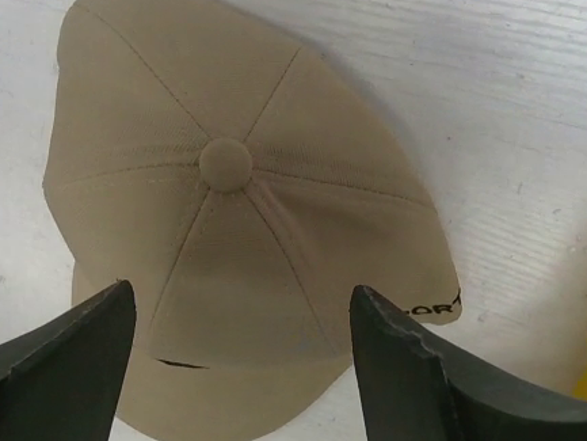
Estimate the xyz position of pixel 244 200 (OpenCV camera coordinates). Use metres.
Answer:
(-0.016, -0.006, 0.168)

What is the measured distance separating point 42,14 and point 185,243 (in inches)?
7.16

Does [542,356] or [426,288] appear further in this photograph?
[542,356]

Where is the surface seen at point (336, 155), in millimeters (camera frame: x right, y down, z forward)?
(14, -22, 182)

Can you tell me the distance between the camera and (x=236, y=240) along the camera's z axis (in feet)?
0.563

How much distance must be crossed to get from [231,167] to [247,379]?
170 millimetres

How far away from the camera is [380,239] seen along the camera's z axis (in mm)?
191

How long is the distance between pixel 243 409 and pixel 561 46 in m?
0.242

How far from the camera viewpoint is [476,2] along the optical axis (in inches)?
8.82

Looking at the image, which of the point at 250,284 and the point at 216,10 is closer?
the point at 250,284

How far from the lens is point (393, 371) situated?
106 millimetres

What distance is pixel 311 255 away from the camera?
18.0 centimetres

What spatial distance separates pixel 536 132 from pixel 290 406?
19.4cm

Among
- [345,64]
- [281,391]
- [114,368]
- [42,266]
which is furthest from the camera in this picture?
[42,266]

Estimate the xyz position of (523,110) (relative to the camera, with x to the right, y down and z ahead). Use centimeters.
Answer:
(9.8, -4.7, 23.3)

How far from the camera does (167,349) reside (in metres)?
0.191

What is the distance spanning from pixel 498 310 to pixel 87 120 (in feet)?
0.680

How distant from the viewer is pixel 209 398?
30.5cm

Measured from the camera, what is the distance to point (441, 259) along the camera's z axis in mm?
218

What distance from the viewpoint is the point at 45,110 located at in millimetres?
292

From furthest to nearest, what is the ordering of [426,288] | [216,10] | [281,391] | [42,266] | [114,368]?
[42,266] → [281,391] → [426,288] → [216,10] → [114,368]

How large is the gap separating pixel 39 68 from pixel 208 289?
187 millimetres

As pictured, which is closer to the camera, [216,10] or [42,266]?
[216,10]
